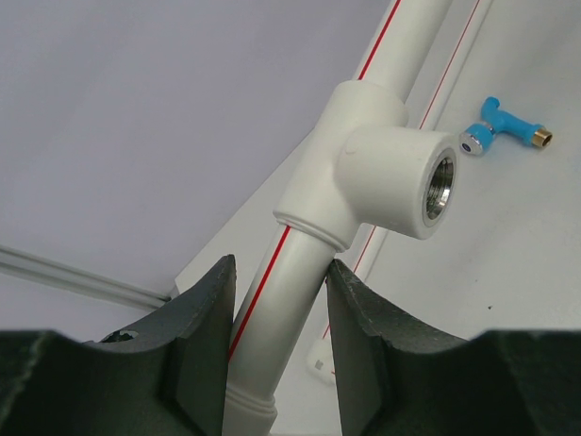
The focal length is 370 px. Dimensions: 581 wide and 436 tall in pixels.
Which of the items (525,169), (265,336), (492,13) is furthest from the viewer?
(492,13)

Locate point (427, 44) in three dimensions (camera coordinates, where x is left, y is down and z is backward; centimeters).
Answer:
(-5.3, -6.7, -14.3)

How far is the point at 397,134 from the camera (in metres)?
0.12

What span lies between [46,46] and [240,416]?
0.52 metres

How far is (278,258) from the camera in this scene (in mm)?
130

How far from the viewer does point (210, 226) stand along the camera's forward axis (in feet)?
2.43

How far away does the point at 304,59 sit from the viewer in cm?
63.5

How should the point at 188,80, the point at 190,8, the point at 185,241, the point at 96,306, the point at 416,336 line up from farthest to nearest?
the point at 185,241 → the point at 96,306 → the point at 188,80 → the point at 190,8 → the point at 416,336

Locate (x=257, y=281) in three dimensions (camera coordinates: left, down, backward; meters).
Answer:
(0.012, 0.023, -0.131)

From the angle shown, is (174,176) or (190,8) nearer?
(190,8)

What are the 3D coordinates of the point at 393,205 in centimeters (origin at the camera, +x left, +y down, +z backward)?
(-3.3, -0.4, -11.8)

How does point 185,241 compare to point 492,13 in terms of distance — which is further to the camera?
point 185,241

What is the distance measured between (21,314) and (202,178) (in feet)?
1.13

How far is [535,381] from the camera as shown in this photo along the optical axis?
3.2 cm

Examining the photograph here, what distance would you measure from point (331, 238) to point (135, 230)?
61.1cm

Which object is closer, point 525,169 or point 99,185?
point 525,169

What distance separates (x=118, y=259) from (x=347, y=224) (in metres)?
0.65

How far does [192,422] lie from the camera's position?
72 millimetres

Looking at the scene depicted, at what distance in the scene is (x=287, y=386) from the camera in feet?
1.74

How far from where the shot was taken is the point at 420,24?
0.14 meters

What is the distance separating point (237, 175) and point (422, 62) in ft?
1.90

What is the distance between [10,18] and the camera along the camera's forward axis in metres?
0.43

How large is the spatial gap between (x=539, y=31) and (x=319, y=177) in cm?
60.1
